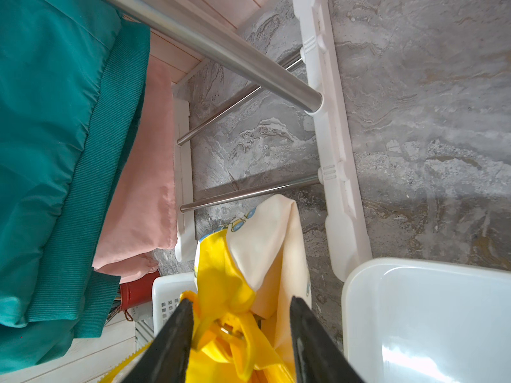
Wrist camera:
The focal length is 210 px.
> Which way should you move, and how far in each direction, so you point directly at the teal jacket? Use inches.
The planar move that aligns the end effector with the teal jacket is 7.6 in to the left and 3.8 in up.
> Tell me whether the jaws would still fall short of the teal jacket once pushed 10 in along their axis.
no
